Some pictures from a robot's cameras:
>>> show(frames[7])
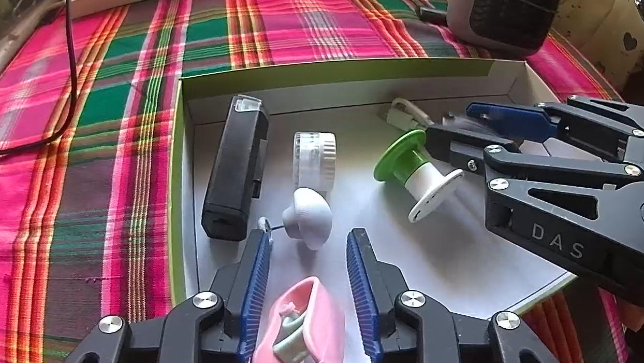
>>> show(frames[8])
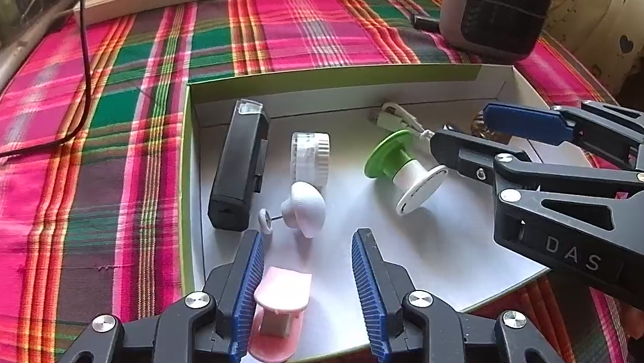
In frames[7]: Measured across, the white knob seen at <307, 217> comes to 19 millimeters.
